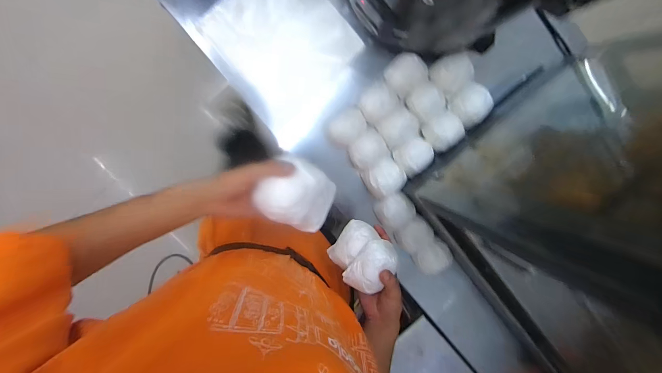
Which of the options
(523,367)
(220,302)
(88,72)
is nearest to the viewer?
(220,302)

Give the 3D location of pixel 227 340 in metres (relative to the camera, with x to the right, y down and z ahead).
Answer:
(-0.085, 0.126, 0.252)

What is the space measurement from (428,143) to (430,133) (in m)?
0.03

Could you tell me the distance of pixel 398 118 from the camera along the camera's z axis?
68.0 cm

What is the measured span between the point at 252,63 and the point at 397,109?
1.177ft

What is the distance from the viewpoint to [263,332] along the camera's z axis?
28.6 cm

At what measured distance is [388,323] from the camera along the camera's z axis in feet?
1.66

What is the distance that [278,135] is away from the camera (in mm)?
836

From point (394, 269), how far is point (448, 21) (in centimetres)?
45.3

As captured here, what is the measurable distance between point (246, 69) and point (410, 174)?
1.509 feet

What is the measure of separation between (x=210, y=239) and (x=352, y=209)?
1.443 ft

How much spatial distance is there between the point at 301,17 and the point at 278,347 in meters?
0.66

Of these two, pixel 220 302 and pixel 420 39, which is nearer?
pixel 220 302

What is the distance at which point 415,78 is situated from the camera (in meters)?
0.66

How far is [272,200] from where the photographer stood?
382mm

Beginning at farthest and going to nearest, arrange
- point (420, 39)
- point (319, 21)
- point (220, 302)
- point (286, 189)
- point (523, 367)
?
1. point (523, 367)
2. point (319, 21)
3. point (420, 39)
4. point (286, 189)
5. point (220, 302)

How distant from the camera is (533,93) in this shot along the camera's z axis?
27.88 inches

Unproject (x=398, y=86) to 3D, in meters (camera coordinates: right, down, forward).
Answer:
(0.151, -0.223, 0.688)

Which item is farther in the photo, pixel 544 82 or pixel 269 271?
pixel 544 82

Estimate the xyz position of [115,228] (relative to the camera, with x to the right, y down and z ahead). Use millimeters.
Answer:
(-249, 48, 356)

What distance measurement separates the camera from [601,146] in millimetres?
466

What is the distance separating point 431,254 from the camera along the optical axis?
28.65 inches

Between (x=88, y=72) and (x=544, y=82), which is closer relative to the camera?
(x=544, y=82)
